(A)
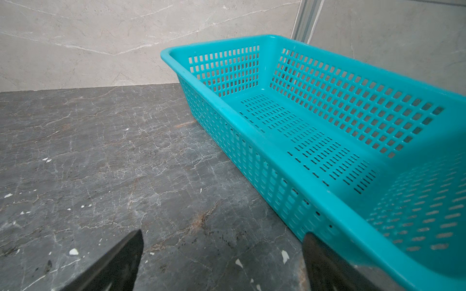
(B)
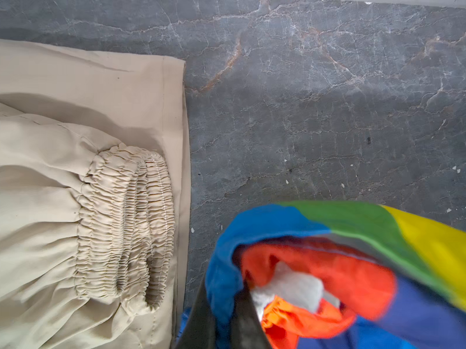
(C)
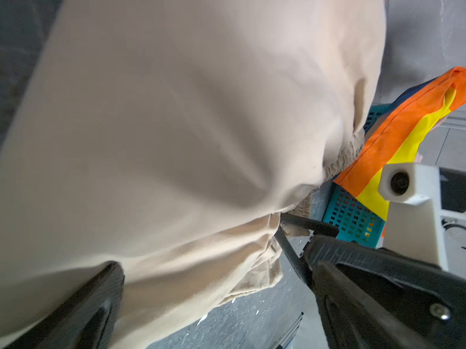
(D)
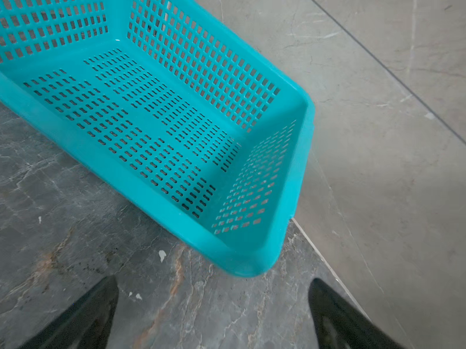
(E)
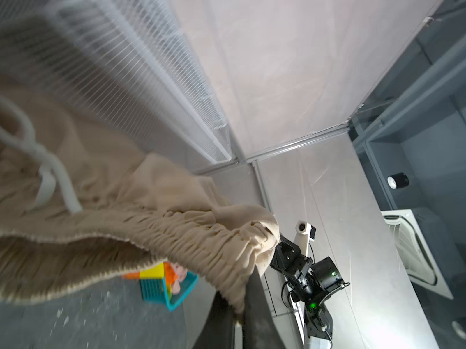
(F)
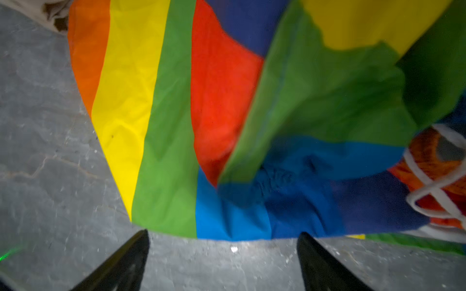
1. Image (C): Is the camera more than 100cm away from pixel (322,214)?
No.
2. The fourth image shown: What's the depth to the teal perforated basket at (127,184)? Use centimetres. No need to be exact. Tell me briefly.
Close to 11cm.
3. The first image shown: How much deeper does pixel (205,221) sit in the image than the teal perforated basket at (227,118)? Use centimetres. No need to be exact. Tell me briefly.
About 4cm further away.
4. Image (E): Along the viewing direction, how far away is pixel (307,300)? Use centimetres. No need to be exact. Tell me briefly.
Depth: 50cm.
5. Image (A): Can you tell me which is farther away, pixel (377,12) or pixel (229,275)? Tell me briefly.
Probably pixel (377,12).
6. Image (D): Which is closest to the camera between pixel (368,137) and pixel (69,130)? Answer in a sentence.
Pixel (69,130) is nearer the lens.
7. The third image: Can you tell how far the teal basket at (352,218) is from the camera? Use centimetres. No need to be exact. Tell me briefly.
44cm, roughly.
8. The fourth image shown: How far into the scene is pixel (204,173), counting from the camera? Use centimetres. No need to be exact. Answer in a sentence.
I'd estimate 26cm.
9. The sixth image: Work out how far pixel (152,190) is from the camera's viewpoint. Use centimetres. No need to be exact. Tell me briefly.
About 15cm from the camera.
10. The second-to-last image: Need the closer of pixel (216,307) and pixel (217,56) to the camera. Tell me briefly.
Pixel (216,307), I think.
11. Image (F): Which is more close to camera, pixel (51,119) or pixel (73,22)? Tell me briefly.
Pixel (73,22), I think.
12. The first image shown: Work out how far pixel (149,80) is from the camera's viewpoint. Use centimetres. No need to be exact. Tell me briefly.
39cm from the camera.
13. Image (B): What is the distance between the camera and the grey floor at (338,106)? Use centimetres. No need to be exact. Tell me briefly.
Around 25cm.
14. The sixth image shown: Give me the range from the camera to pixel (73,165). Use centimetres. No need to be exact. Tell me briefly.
Close to 20cm.
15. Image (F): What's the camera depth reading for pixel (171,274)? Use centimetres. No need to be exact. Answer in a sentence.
Pixel (171,274) sits about 20cm away.
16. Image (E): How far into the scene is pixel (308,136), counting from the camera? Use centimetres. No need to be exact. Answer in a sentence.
I'd estimate 92cm.
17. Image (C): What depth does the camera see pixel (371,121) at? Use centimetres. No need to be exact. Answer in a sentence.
Pixel (371,121) sits about 43cm away.
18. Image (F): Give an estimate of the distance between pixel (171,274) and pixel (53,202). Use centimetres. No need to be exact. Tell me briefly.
About 17cm, straight-line.
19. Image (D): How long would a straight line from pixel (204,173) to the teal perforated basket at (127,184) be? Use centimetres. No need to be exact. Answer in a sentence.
The distance is about 15cm.
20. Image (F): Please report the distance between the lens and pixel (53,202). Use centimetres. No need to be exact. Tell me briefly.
Maybe 21cm.
